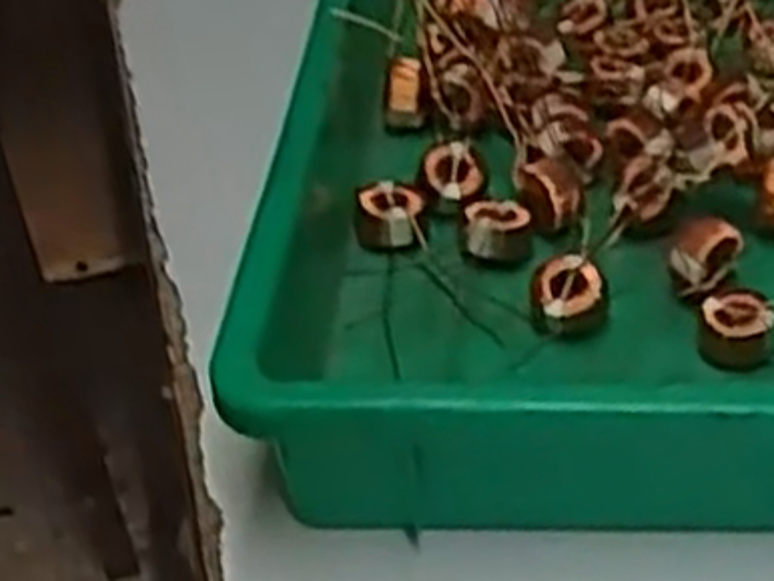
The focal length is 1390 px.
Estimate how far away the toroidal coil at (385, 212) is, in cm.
47.2
